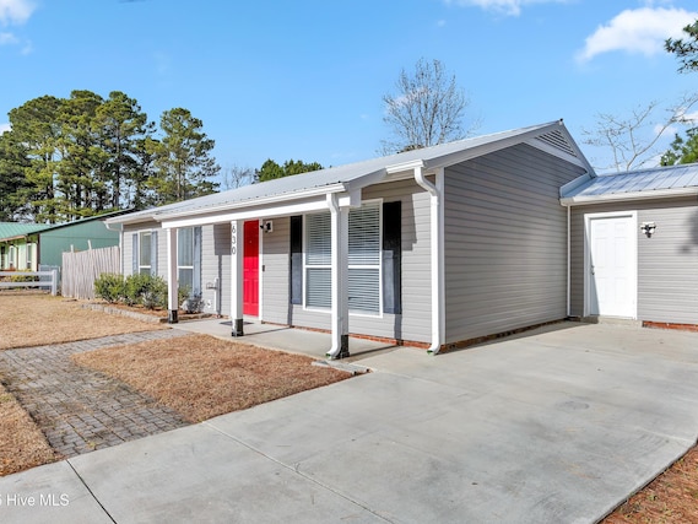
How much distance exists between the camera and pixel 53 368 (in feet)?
18.2

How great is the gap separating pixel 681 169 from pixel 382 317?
732 centimetres

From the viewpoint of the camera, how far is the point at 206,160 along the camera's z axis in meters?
31.3

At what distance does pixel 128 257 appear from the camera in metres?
13.0

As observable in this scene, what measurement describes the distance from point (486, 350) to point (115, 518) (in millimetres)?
5352

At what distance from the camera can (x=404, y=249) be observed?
670 centimetres

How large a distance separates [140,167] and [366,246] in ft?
100

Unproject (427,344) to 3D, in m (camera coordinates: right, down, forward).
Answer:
(1.14, 1.19, 6.43)

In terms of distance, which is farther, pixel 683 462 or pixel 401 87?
pixel 401 87

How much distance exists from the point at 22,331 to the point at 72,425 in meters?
5.97

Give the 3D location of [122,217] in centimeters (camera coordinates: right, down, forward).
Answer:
(-633, -124, 1242)

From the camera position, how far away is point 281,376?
5.10 metres

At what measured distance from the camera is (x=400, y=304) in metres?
6.74

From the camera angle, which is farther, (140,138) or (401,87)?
(140,138)

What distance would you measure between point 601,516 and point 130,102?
36.3 metres

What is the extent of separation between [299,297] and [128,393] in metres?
4.11

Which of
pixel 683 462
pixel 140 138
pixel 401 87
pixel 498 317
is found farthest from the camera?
pixel 140 138

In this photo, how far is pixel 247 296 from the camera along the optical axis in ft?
31.7

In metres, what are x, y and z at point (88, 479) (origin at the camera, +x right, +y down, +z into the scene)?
(-1.60, 1.34, 2.74)

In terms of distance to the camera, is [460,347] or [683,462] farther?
[460,347]

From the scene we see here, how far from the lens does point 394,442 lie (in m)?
3.31

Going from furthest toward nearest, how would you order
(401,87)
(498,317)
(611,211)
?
(401,87), (611,211), (498,317)

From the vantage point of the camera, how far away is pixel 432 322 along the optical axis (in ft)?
20.7
